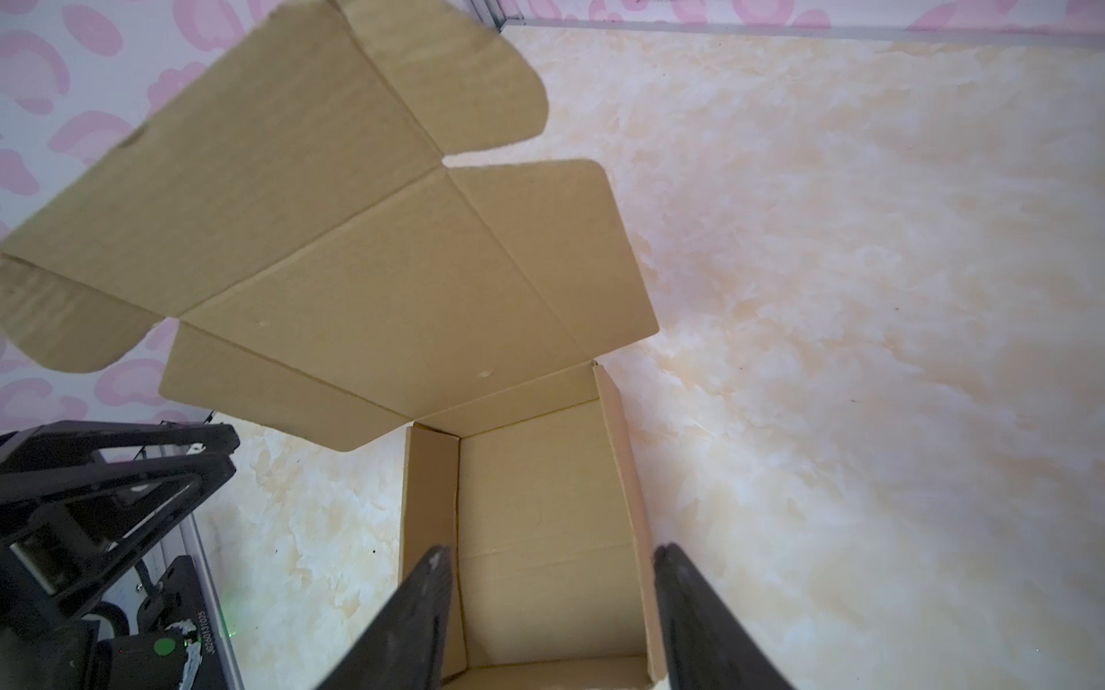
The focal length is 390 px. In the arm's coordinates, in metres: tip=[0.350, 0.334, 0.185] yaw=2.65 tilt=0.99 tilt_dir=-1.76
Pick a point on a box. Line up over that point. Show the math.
Box: at (381, 288)
Where the gripper would land: (663, 555)
Offset right in the image ≈ -0.072 m
Offset up in the image ≈ 0.095 m
Image right, in the arm's axes = (cos(yaw), sin(yaw)) = (cos(2.65), sin(2.65)) = (-0.882, 0.472)
Image up, in the arm's axes = (-sin(yaw), cos(yaw)) = (-0.472, -0.882)
Move = offset right × image right + offset up × image up = -0.072 × (-0.882, 0.472) + 0.095 × (-0.472, -0.882) = (0.019, -0.118) m
Target = tip + move = (0.350, 0.334) + (0.019, -0.118) = (0.369, 0.216) m
Distance to move = √(0.019² + (-0.118)²) = 0.120 m
Lined up before the move (within 0.02 m)? 0.120 ≥ 0.02, so no
